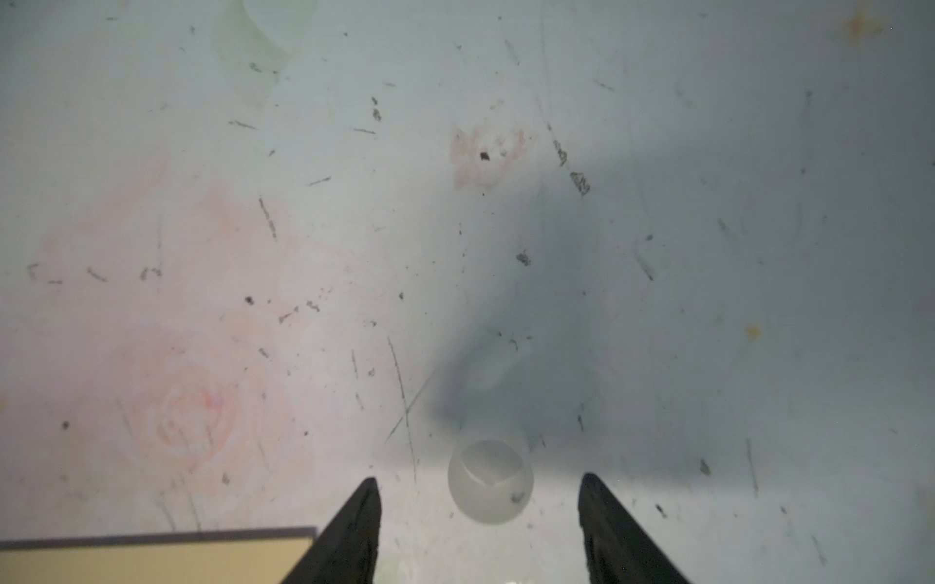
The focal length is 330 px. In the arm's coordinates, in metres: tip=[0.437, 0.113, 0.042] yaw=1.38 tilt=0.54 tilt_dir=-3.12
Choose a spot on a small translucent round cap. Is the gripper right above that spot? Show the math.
Small translucent round cap: at (490, 488)
Where the gripper would land: (480, 459)
Error right in the image ≈ 0.003 m
Error up in the image ≈ -0.010 m
Image right, in the arm's axes = (cos(yaw), sin(yaw)) = (cos(1.38), sin(1.38)) = (0.190, 0.982)
Image up, in the arm's axes = (-sin(yaw), cos(yaw)) = (-0.982, 0.190)
Move = error right × image right + error up × image up = 0.003 × (0.190, 0.982) + (-0.010) × (-0.982, 0.190) = (0.010, 0.001) m
Target = tip + move = (0.437, 0.113) + (0.010, 0.001) = (0.447, 0.114) m
Distance to move = √(0.010² + 0.001²) = 0.010 m
Lined up (within 0.02 m)? 0.010 < 0.02, so yes
